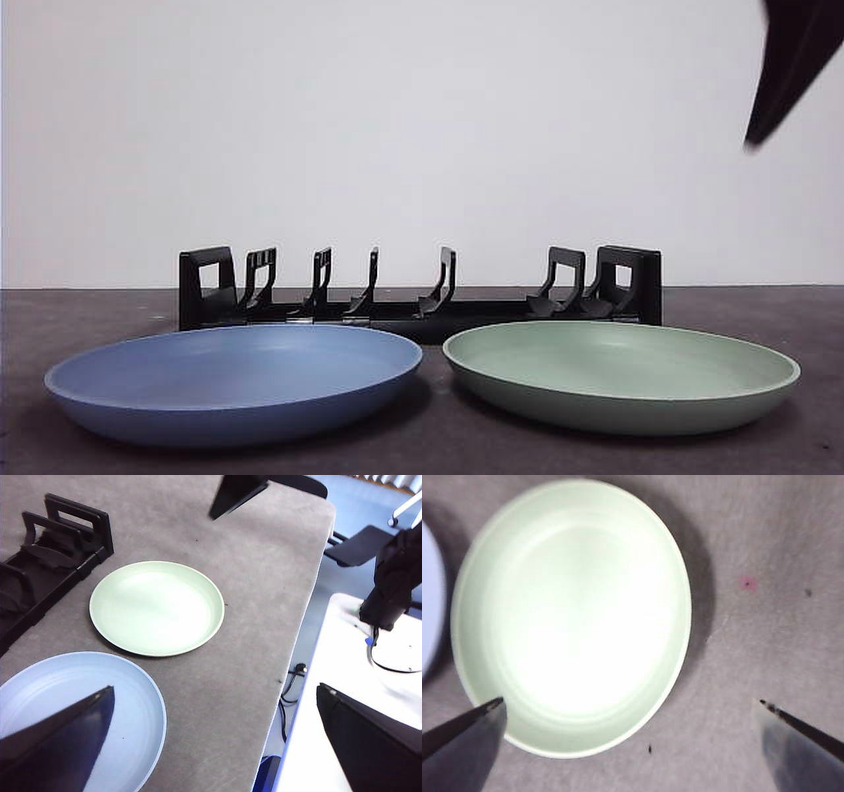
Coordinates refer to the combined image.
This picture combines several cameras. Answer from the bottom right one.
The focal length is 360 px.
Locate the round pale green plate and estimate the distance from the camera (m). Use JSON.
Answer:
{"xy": [572, 615], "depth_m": 0.285}

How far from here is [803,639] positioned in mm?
223

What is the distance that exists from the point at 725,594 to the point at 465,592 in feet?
0.726

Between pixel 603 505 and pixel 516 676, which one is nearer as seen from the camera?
pixel 603 505

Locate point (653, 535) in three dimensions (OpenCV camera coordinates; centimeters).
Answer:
(1.4, -6.8, 25.0)

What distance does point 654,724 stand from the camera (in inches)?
10.09

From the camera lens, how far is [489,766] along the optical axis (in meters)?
0.115

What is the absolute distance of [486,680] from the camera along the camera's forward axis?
1.021ft

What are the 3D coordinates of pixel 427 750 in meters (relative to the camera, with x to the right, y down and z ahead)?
(-0.050, 0.028, 0.088)

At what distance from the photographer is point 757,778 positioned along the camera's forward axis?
0.229 meters

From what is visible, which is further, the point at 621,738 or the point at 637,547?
the point at 637,547

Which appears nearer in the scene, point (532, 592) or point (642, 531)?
point (642, 531)

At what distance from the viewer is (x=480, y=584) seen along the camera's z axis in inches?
12.66

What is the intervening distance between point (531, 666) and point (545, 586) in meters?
0.066

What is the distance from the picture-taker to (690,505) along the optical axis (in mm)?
256

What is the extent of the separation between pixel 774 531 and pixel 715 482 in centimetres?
5.5

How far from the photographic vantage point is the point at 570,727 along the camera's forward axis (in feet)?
0.921

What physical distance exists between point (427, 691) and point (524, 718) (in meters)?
0.114
